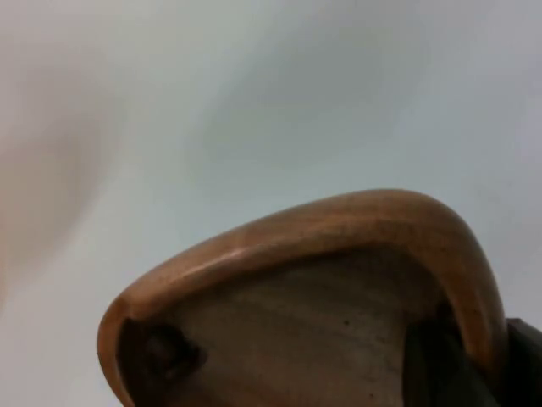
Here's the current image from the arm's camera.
### The spot at pixel (310,168) to the spot at pixel (163,137), how far, in mm? Roughly is fine.
Looks like 88 mm.

### In the actual world, the spot at pixel (252,123) is how far from the spot at pixel (363,344), in mm? Roughly is fine.
It's about 192 mm.

### Which of the spot at pixel (363,344) and the spot at pixel (163,137) is the camera farther from?
The spot at pixel (163,137) is the farther one.

### Could you work out the distance between the spot at pixel (500,87) and the spot at pixel (98,102), in mm? Roughly is fine.
Roughly 232 mm.

### what depth is the spot at pixel (252,123) at
In mm, please. Roughly is fine.
301 mm or so.

### Estimate the distance from the camera to the spot at pixel (500,87). In mm, please. Roughly is fine.
302 mm or so.

### i need the depth for the spot at pixel (98,102)
In mm, please. Roughly is fine.
Looks like 300 mm.

